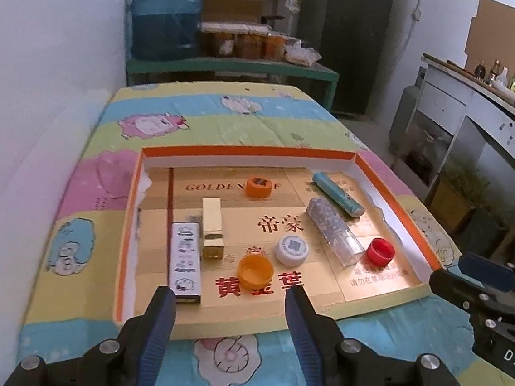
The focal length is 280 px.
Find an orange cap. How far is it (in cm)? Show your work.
Location: (256, 270)
Edges: (237, 271), (273, 271)
Size in the image = 273 − 237 = 36 px
True size ≈ 3.1 cm
Distance from the camera = focal length × true size ÷ size in the image = 280 × 3.1 ÷ 36 = 24.1 cm
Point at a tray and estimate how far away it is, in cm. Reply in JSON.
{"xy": [395, 212], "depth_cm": 29.5}
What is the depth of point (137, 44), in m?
0.80
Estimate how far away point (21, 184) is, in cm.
20.6
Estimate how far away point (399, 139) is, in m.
1.49
